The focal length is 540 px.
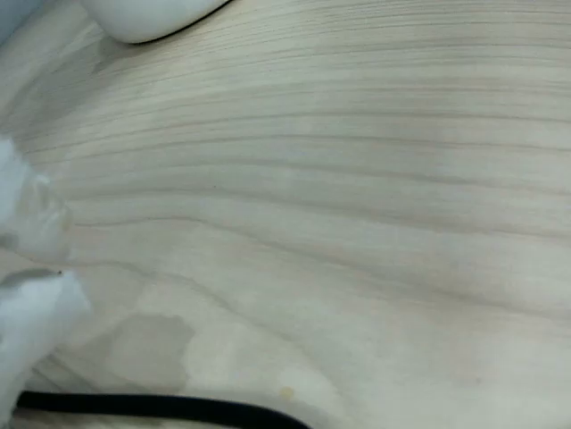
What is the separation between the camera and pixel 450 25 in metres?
0.116

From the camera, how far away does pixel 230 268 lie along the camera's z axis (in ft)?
0.316

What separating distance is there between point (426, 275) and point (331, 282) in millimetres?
16

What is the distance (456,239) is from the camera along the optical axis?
3.21 inches

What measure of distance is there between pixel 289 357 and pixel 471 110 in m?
0.057

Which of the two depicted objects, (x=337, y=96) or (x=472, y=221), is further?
(x=337, y=96)

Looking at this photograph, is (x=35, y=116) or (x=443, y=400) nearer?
(x=443, y=400)

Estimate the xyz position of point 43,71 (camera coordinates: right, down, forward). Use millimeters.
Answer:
(-138, -81, 230)

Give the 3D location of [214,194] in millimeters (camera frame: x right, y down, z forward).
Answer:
(-20, -7, 111)

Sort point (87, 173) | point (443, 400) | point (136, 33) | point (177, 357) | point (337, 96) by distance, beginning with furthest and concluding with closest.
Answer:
point (136, 33) > point (87, 173) > point (337, 96) > point (177, 357) > point (443, 400)

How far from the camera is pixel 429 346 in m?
0.073

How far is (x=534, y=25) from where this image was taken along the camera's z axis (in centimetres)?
10.6

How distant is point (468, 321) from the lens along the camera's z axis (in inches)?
2.85

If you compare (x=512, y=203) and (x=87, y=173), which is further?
(x=87, y=173)

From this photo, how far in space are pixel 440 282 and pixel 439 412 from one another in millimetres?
21

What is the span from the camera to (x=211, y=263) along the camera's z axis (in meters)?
0.099

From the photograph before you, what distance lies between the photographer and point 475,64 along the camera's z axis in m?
0.104

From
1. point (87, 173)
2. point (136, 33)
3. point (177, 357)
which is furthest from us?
point (136, 33)

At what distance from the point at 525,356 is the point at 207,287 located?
0.057 meters

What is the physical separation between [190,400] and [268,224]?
0.036 meters

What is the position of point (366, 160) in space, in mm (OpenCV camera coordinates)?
(11, -12, 100)

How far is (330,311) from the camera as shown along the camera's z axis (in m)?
0.083

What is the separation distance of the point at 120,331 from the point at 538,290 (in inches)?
3.02
